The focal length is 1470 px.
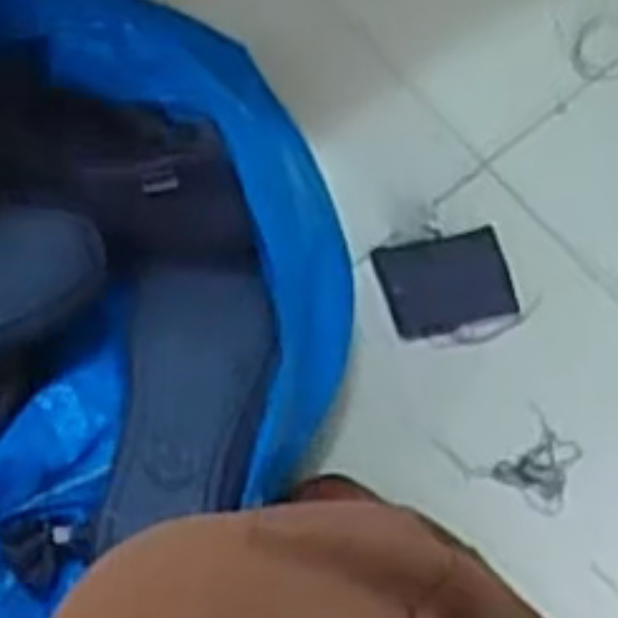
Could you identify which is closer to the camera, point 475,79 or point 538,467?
point 538,467

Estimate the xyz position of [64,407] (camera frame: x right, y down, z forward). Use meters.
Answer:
(-0.138, 0.056, 0.823)

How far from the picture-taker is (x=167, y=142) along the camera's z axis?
0.831 m

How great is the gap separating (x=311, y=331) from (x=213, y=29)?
0.711 ft

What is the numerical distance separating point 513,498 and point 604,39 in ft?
1.046

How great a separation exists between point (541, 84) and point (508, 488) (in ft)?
0.891

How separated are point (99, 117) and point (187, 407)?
0.581ft

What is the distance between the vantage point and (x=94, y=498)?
32.01 inches

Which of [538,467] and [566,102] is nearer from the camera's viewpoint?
[538,467]

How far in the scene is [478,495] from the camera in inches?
34.03

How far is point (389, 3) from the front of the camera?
0.990 metres

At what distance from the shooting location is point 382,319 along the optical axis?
0.907 meters

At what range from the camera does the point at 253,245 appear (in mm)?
803

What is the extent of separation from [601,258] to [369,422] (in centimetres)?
18.1

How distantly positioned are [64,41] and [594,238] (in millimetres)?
349

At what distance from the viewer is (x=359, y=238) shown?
0.923m

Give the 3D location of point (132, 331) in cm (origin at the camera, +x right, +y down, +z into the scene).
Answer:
(-10.1, 1.3, 83.6)

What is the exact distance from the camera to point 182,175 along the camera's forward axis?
0.823 meters

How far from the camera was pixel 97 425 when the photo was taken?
2.711ft

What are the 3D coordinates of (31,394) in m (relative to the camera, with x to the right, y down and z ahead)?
(-0.160, 0.049, 0.840)
